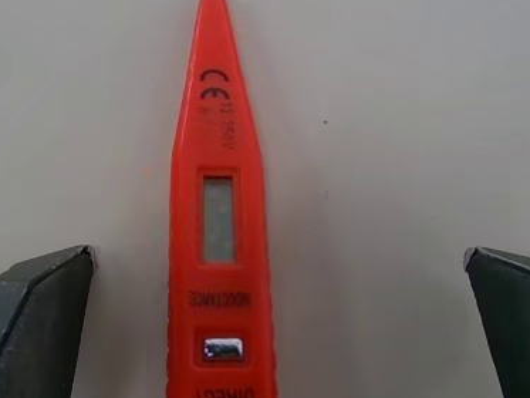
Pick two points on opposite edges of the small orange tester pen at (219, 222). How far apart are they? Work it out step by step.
True size ≈ 1.7 cm
Endpoints: (169, 222), (266, 222)
Apparent size = 266 - 169 = 97 px
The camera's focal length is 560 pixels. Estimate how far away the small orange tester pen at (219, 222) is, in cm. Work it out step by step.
Distance = focal length · true size / apparent size = 560 · 1.7 / 97 = 9.8 cm
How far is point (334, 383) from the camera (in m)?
0.098
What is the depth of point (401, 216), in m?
0.113
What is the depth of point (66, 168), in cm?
11.1
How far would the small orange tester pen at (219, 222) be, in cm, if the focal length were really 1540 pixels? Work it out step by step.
Distance = focal length · true size / apparent size = 1540 · 1.7 / 97 = 27.0 cm
